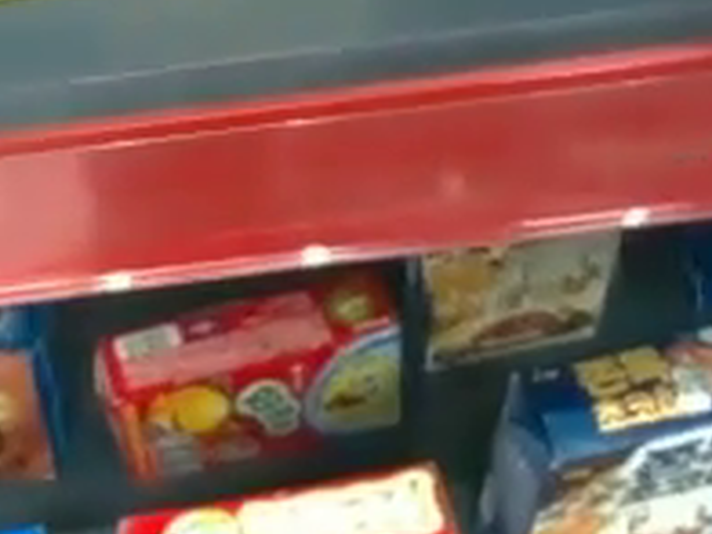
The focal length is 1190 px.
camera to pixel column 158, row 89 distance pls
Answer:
0.250m
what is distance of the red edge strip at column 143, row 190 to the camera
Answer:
0.253m
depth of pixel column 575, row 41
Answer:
0.266m
